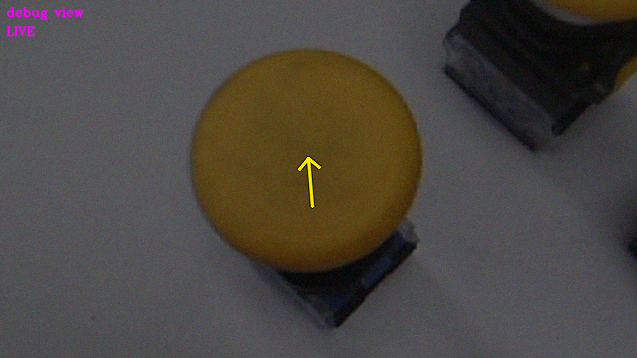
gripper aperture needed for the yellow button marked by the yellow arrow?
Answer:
37 mm.
